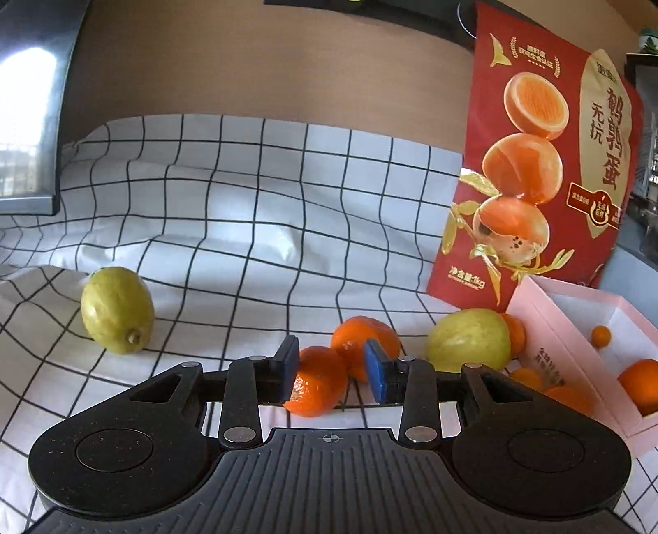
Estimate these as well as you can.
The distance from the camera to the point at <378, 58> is 27.6 centimeters.
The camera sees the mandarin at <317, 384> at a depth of 16.0 centimeters.
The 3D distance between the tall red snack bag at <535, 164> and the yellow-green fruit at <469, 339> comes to 19.1 centimeters.
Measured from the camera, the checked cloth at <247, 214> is 27.1 centimeters away.
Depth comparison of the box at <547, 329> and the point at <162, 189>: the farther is the point at <162, 189>.
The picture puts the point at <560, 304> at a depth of 27.2 centimeters.
